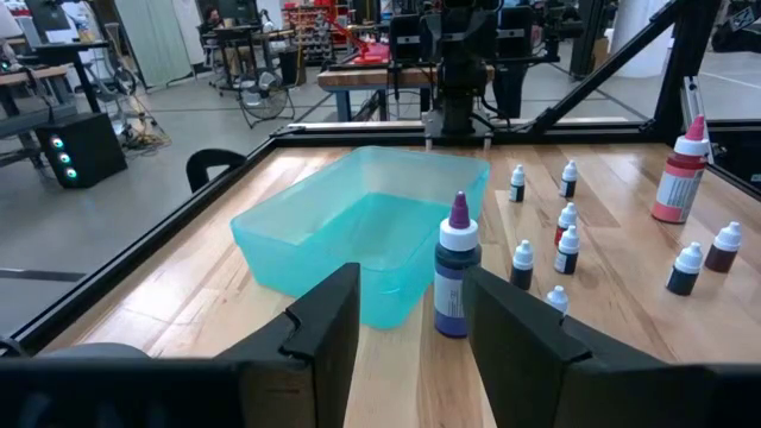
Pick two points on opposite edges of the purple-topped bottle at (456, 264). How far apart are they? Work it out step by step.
Actual size ≈ 2.6 cm
Edges: (436, 263), (473, 265)
Apparent size = √((473 - 436)² + (265 - 263)²) = 37 px
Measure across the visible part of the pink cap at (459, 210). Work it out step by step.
Actual size ≈ 2.6 cm
Edges: (459, 192), (459, 228)
Apparent size = 228 - 192 = 36 px
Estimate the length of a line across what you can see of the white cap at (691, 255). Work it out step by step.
Actual size ≈ 2.8 cm
Edges: (684, 272), (698, 242)
Apparent size = √((698 - 684)² + (272 - 242)²) = 33 px
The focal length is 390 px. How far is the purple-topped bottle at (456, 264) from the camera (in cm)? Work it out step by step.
Distance = focal length × actual size / apparent size = 390 × 2.6 / 37 = 27.4 cm
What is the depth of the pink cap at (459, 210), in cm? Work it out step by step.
Distance = focal length × actual size / apparent size = 390 × 2.6 / 36 = 28.2 cm
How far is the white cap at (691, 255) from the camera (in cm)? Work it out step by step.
Distance = focal length × actual size / apparent size = 390 × 2.8 / 33 = 33.1 cm
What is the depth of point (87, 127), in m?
3.07
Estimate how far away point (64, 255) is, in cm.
218.6
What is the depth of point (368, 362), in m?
0.30
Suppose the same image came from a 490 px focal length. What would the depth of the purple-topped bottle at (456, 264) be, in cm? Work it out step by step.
Distance = focal length × actual size / apparent size = 490 × 2.6 / 37 = 34.4 cm
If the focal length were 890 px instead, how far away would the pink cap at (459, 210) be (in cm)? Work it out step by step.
Distance = focal length × actual size / apparent size = 890 × 2.6 / 36 = 64.3 cm
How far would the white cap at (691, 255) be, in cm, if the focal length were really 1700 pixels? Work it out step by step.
Distance = focal length × actual size / apparent size = 1700 × 2.8 / 33 = 144.2 cm
